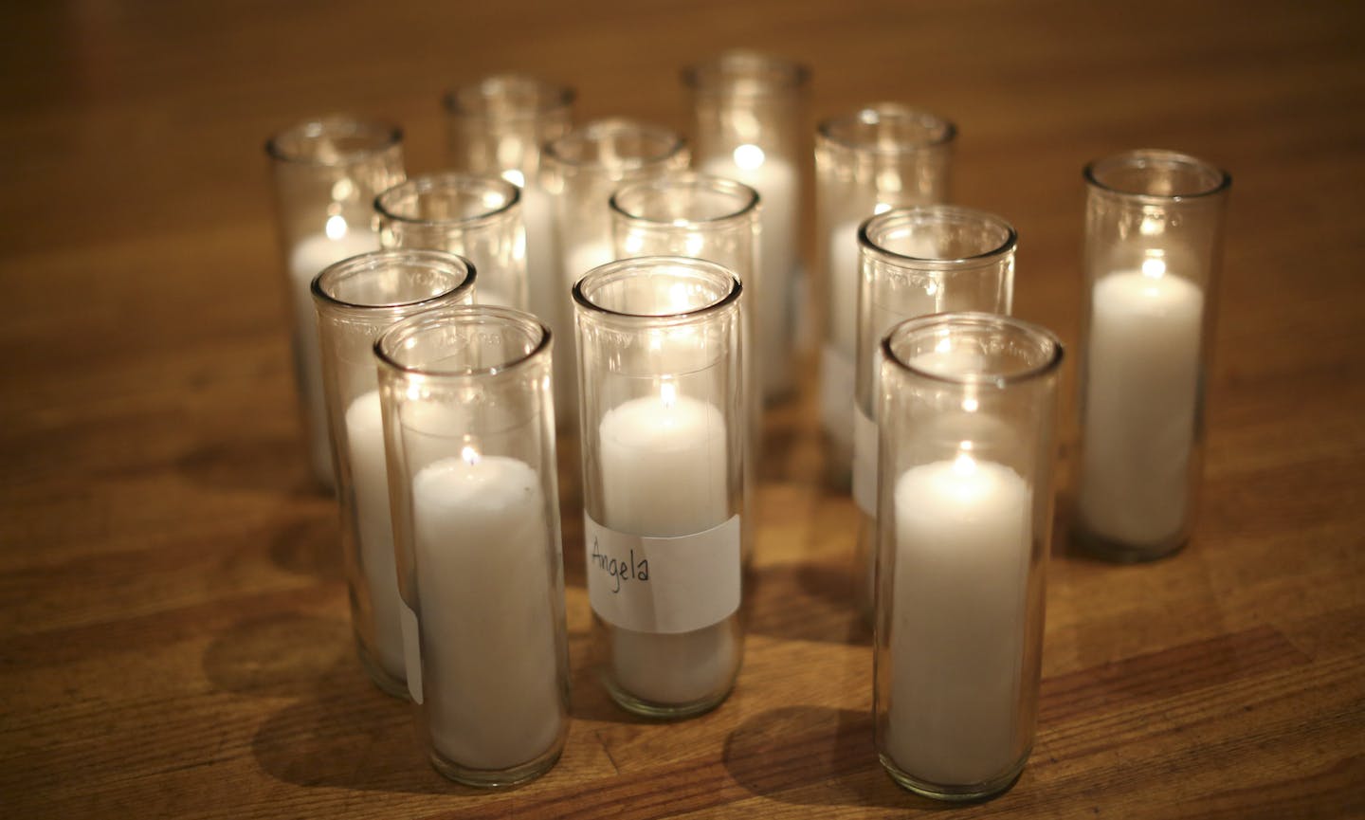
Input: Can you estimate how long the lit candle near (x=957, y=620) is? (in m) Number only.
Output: 0.123
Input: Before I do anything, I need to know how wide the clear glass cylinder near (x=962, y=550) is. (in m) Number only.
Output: 0.061
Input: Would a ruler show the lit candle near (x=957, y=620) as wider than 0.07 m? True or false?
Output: False
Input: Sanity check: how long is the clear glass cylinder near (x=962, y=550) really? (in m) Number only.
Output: 0.179
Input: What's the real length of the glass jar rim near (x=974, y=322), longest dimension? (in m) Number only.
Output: 0.068
